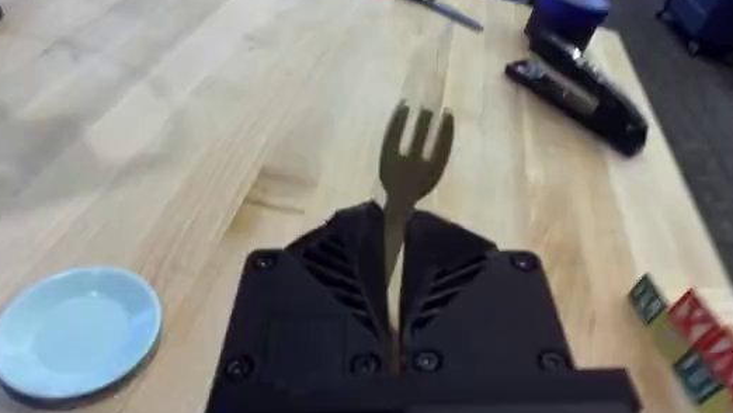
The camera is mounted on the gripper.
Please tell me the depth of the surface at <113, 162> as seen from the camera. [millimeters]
389 millimeters
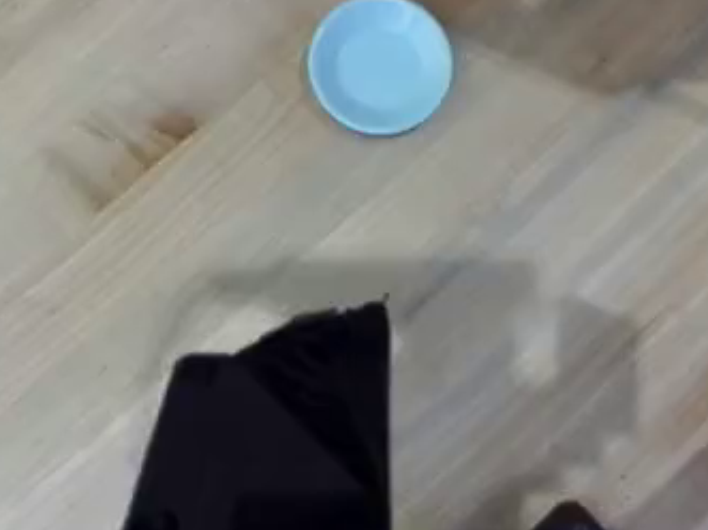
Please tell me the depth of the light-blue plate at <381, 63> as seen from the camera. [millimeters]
435 millimeters
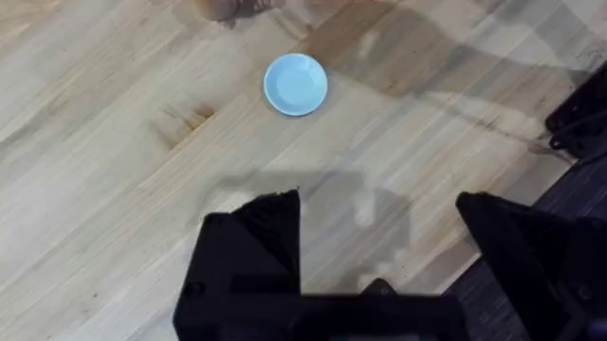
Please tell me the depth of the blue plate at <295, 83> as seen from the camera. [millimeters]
435 millimeters
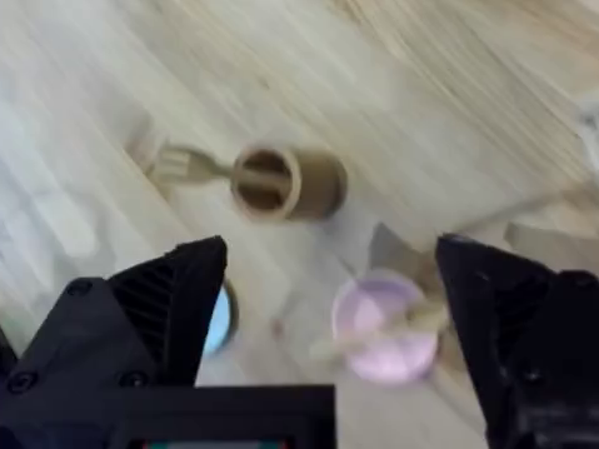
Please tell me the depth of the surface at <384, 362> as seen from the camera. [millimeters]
330 millimeters
